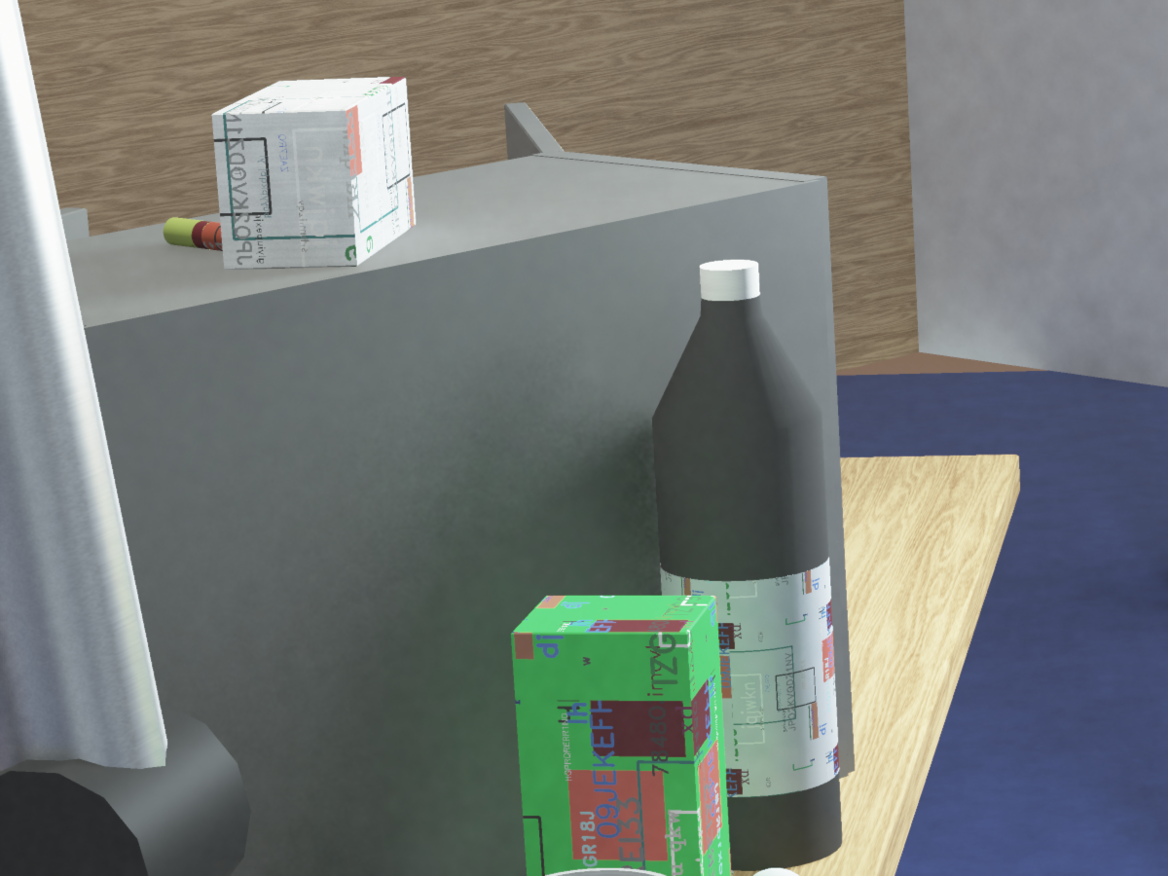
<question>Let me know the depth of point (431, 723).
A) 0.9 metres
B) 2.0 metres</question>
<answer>B</answer>
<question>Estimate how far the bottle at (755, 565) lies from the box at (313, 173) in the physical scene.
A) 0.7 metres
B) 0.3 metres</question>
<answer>B</answer>
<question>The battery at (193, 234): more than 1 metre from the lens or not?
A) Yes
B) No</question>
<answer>A</answer>
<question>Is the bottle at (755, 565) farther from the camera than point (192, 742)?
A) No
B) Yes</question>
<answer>B</answer>
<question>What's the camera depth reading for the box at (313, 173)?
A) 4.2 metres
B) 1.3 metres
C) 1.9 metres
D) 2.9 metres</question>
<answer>C</answer>
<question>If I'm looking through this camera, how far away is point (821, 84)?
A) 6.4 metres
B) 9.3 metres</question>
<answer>A</answer>
